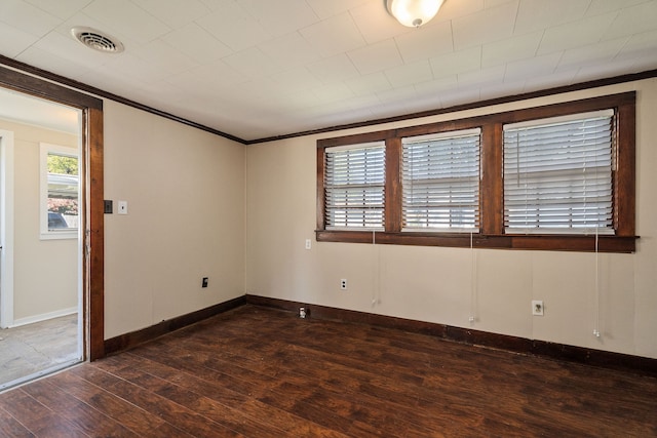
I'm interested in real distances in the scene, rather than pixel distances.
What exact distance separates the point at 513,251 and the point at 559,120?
123 cm

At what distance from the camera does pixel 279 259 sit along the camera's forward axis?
403cm

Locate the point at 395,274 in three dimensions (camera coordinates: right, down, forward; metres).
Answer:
(0.76, 0.62, 3.29)

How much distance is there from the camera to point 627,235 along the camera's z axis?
2354mm

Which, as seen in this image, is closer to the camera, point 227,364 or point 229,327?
point 227,364

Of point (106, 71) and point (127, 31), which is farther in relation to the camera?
point (106, 71)

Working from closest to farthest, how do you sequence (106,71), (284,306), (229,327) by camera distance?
(106,71)
(229,327)
(284,306)

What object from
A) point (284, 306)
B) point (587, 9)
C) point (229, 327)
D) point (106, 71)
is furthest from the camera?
point (284, 306)

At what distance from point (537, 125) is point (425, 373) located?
2393mm

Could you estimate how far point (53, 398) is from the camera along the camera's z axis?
6.58 ft

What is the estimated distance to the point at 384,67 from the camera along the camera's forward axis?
2.22m

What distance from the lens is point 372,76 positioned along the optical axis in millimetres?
2363

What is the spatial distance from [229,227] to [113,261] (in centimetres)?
150

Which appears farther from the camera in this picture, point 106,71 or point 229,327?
point 229,327

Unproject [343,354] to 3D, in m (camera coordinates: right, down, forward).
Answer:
(0.14, 1.24, 2.68)

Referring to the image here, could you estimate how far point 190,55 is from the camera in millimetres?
2053

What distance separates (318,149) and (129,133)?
2.02 m

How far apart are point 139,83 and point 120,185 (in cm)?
95

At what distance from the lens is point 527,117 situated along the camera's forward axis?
269cm

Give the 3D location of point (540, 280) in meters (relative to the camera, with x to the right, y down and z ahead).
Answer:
(1.92, 0.56, 2.65)

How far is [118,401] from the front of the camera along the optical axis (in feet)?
6.46

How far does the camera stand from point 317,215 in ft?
12.3

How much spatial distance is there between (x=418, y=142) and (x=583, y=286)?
78.0 inches
